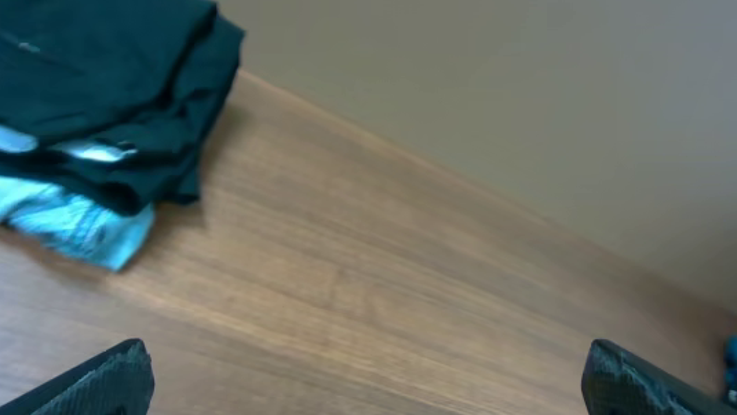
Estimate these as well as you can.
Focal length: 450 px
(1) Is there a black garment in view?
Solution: Yep
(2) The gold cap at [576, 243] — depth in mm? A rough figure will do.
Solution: Not in the image
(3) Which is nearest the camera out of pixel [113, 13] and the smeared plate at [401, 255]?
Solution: Not in view
